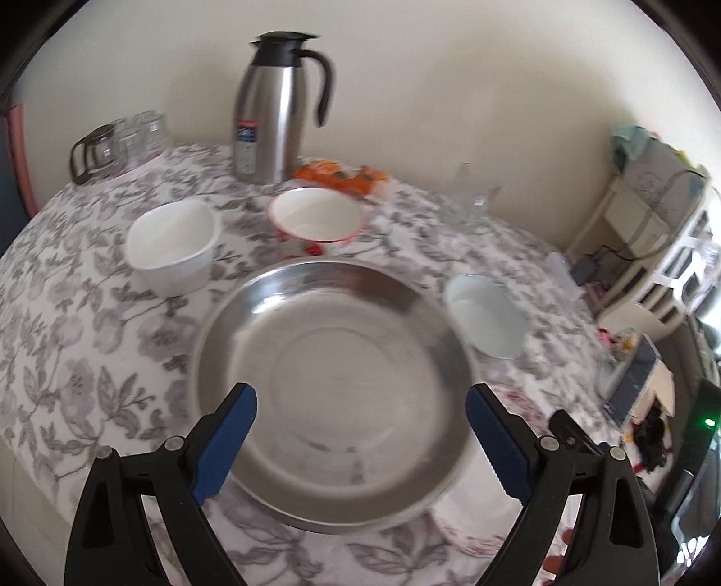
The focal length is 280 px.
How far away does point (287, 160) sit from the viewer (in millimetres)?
413

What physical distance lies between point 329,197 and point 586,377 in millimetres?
493

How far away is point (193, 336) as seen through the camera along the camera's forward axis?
23.9 centimetres

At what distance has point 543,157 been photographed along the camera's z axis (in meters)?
0.465

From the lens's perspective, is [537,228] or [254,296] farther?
[537,228]

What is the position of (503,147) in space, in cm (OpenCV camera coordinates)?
(31.8, -36.0, 47.5)

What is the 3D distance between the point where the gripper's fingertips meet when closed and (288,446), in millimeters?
97

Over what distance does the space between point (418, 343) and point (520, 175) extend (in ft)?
1.766

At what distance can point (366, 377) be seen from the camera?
233 mm

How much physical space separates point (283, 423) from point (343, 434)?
0.046m

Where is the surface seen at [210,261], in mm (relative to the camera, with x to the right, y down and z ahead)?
(-155, -51, 256)

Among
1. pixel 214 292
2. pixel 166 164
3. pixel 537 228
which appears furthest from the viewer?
pixel 537 228

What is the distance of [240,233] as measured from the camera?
1.105ft

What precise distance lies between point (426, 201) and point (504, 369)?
359mm

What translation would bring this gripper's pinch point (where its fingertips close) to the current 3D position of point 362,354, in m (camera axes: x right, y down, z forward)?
(0.003, 0.005, 0.116)

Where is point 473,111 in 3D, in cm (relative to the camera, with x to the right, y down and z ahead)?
(23.6, -41.1, 42.6)

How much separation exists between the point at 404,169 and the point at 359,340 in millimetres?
465

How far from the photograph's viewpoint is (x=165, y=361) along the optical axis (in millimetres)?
215

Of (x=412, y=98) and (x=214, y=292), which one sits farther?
(x=412, y=98)

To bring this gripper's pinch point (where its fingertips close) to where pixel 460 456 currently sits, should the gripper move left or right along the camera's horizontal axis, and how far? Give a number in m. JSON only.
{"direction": "right", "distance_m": 0.075}

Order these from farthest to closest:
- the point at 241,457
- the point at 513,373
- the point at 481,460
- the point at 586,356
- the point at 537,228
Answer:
1. the point at 537,228
2. the point at 586,356
3. the point at 513,373
4. the point at 481,460
5. the point at 241,457

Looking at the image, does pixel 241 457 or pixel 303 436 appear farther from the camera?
pixel 303 436

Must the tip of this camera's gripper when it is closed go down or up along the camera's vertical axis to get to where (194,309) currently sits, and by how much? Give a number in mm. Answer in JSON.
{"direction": "up", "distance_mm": 35}

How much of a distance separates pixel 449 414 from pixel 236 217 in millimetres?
362

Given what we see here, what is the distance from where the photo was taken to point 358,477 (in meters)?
0.180

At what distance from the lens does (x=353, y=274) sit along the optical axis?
27.0cm

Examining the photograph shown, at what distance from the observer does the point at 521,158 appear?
18.99 inches
